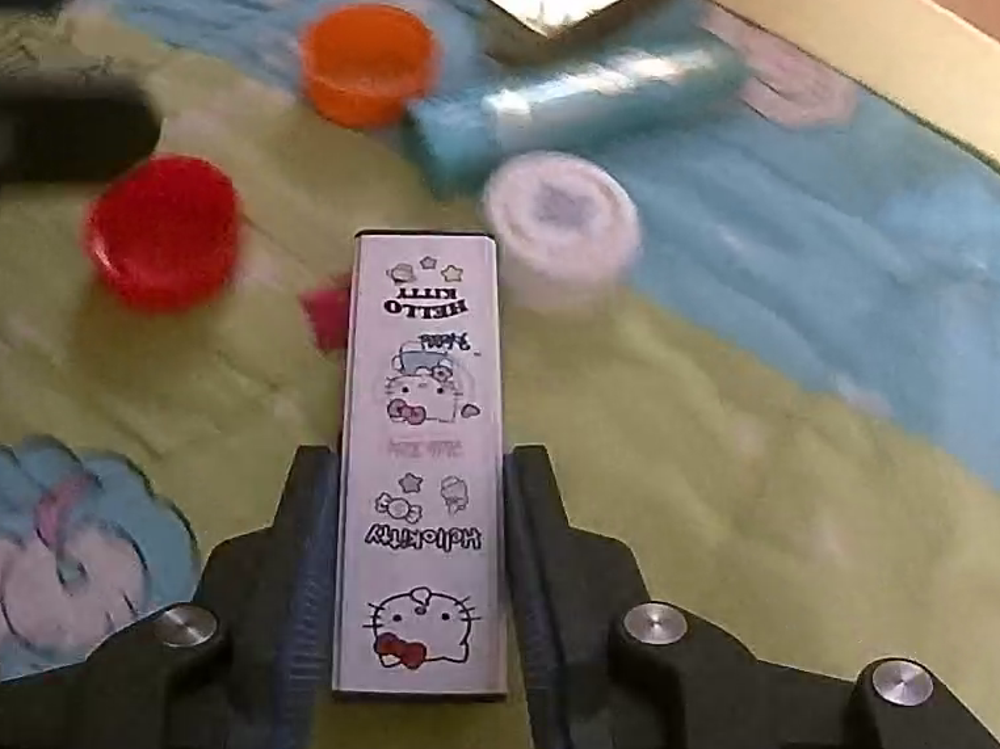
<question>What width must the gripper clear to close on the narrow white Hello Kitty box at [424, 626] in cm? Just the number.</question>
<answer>2.3</answer>
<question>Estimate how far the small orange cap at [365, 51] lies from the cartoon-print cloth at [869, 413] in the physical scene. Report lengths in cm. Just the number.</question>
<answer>13.1</answer>
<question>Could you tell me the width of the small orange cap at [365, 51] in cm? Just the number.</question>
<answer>3.0</answer>
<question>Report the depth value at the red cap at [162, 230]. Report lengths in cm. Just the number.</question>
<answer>15.2</answer>
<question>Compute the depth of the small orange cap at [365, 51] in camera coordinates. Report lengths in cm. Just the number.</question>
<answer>17.7</answer>
